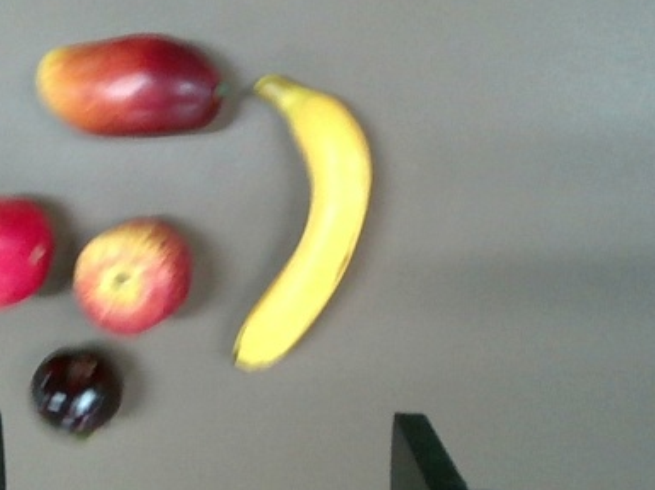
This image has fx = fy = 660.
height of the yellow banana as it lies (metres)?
about 0.041 m
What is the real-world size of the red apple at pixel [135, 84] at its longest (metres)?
about 0.123 m
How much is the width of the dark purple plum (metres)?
about 0.055 m
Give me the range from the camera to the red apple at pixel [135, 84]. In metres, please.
about 0.398 m
